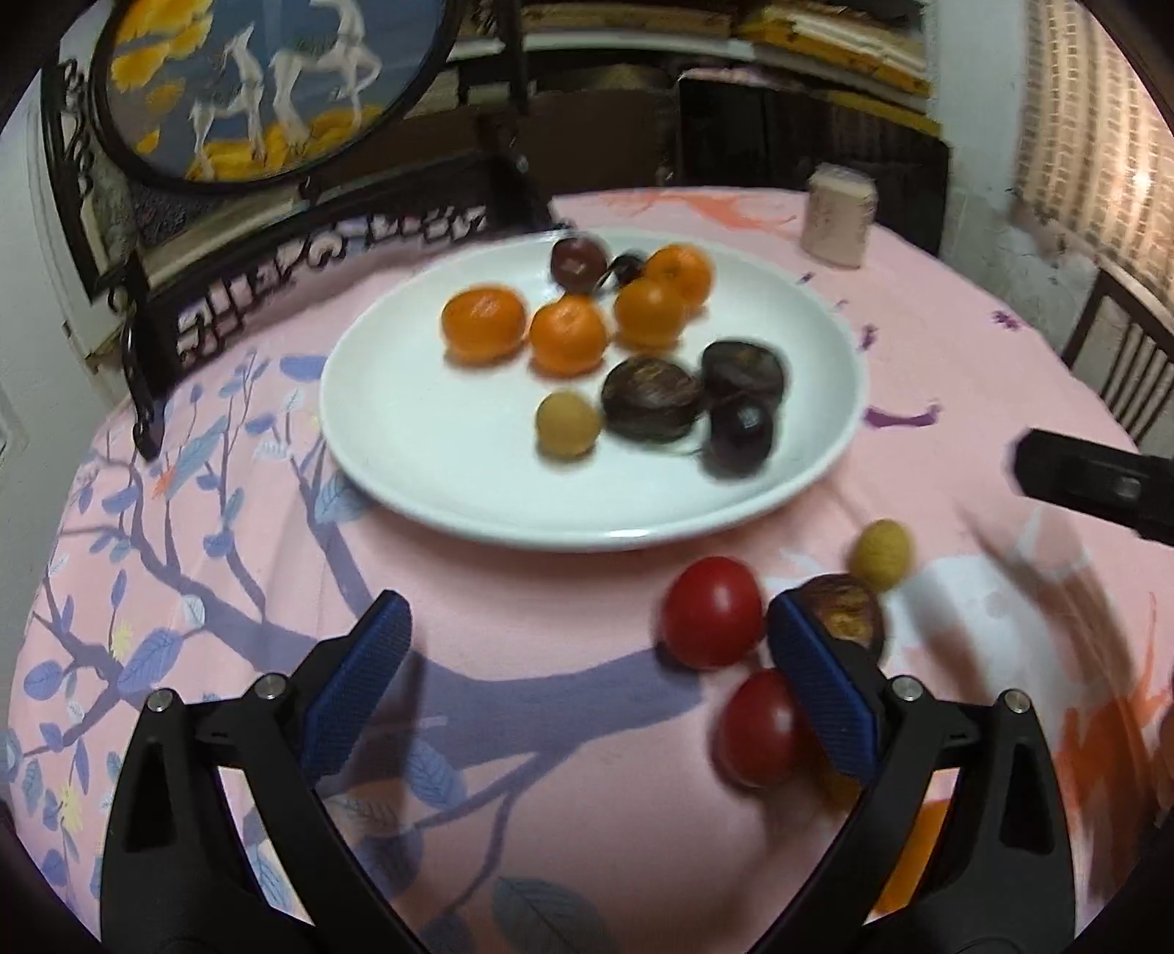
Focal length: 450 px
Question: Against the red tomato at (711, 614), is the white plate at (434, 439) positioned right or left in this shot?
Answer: Left.

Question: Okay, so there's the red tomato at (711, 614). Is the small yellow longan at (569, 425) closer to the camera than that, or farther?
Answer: Farther.

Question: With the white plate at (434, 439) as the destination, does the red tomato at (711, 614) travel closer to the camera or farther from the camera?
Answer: Farther.

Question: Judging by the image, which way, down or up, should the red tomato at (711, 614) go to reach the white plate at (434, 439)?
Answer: Up.

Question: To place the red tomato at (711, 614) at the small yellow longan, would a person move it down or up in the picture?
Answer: Up.

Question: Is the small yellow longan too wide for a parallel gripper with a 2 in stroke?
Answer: No.

